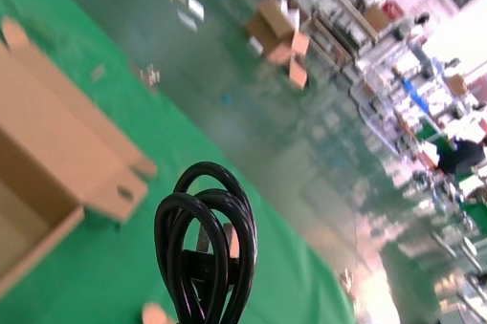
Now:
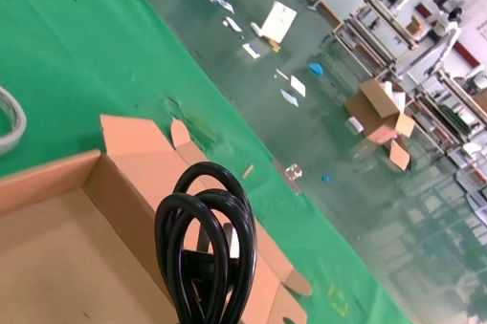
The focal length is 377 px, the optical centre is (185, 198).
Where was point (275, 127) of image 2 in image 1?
[175, 52]
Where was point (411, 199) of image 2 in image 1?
[314, 117]
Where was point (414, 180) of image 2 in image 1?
[316, 99]
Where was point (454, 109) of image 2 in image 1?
[348, 26]
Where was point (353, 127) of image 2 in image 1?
[254, 48]
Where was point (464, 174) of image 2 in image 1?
[357, 88]
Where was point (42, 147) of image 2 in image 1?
out of view
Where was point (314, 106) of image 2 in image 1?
[216, 29]
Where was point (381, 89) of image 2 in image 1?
[277, 7]
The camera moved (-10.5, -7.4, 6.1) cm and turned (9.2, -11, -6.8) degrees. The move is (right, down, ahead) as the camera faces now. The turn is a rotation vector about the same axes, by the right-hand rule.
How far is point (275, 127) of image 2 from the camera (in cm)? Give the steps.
Match in image 1: (175, 52)
Lens distortion: small
Corrected for the turn = (175, 52) rotated by (-9.2, 11, 6.8) degrees = (260, 120)
Disparity in x = 260 - 275 = -15 px
Pixels from centre = 260 - 185 = 75 px
Depth = (focal length × move right - pixels from centre × move ahead) / disparity = (377 × (-10.5) - 75 × 6.1) / (-15) = (-3958.5 - 457.5) / (-15) = -4416 / (-15) = 294.4 cm
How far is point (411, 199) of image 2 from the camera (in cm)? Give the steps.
Match in image 1: (314, 117)
Lens distortion: small
Corrected for the turn = (314, 117) rotated by (-9.2, 11, 6.8) degrees = (404, 196)
Disparity in x = 404 - 411 = -7 px, too small to triangulate
Depth ≈ 428.6 cm
